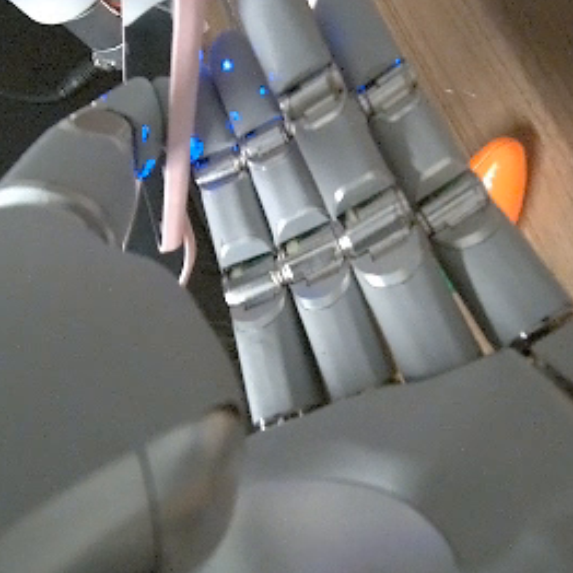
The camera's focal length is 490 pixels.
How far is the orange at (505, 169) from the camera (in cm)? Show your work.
Real size ≈ 3.1 cm
Edges: (487, 142), (525, 198)
Size in pixels = √((525 − 487)² + (198 − 142)²) = 68 px
Depth = focal length × real size ÷ size in pixels = 490 × 3.1 ÷ 68 = 22.3 cm
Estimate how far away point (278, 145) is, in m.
0.109
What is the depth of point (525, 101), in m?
0.227
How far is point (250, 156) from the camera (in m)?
0.112
